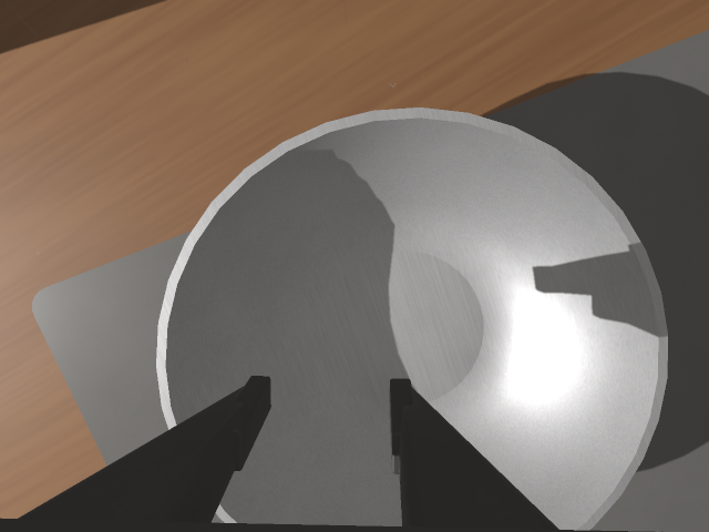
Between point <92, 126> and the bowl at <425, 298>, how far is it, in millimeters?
151 millimeters

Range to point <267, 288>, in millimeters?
195 millimeters

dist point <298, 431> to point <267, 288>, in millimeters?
59 millimeters

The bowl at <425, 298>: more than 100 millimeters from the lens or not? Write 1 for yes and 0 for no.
1

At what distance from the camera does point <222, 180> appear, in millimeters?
207 millimeters

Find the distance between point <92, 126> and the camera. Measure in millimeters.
206 millimeters

